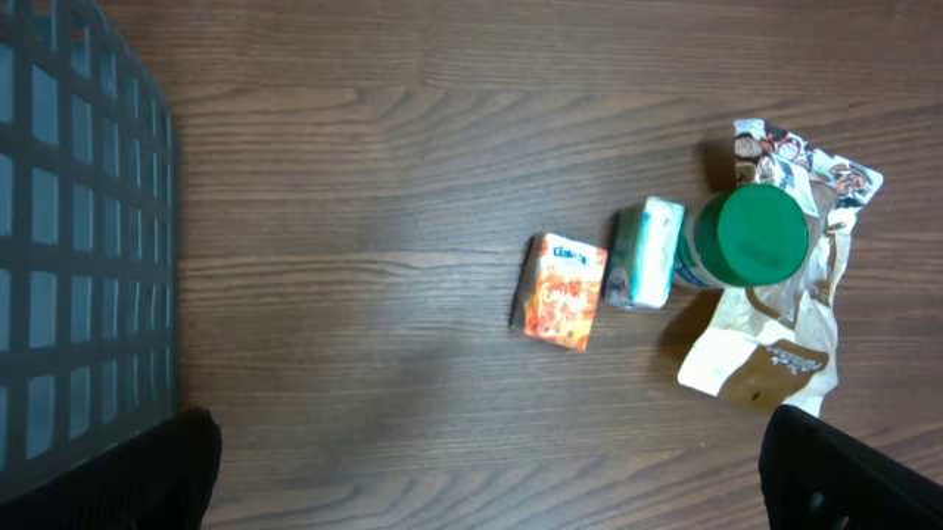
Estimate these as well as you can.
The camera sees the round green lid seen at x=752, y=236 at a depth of 0.299 m.
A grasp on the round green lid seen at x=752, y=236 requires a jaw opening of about 0.070 m.
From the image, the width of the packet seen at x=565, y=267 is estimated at 0.055 m.
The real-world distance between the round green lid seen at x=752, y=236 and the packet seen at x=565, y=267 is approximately 0.119 m.
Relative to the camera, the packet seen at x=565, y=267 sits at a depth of 0.337 m.
